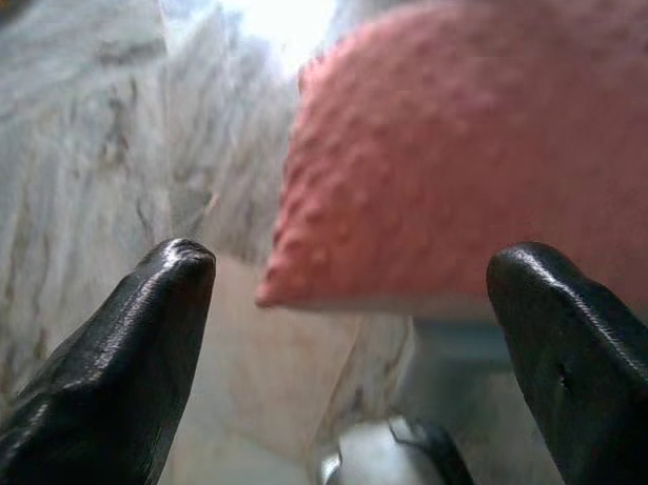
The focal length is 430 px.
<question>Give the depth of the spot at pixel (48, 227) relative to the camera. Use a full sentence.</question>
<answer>The range from the camera to the spot at pixel (48, 227) is 0.799 m.</answer>
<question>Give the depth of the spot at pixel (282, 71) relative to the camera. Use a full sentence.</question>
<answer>The range from the camera to the spot at pixel (282, 71) is 0.835 m.</answer>
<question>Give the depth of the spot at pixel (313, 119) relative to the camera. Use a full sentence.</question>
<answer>The range from the camera to the spot at pixel (313, 119) is 0.256 m.</answer>
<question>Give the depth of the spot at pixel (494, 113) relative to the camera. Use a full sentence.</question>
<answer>The range from the camera to the spot at pixel (494, 113) is 0.216 m.</answer>
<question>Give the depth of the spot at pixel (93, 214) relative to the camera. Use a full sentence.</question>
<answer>The range from the camera to the spot at pixel (93, 214) is 0.788 m.</answer>
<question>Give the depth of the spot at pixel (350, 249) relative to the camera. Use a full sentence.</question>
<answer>The range from the camera to the spot at pixel (350, 249) is 0.212 m.</answer>
